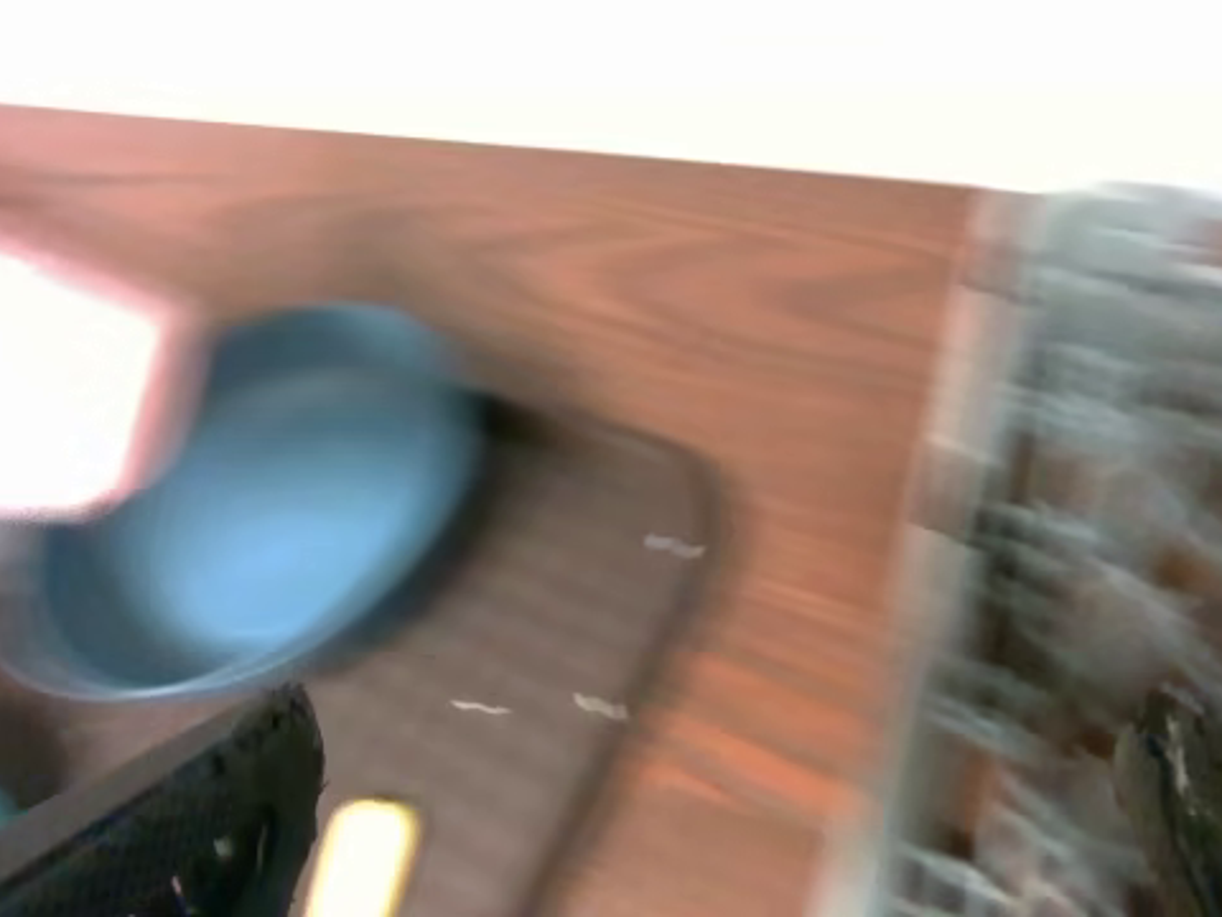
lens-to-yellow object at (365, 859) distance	30 centimetres
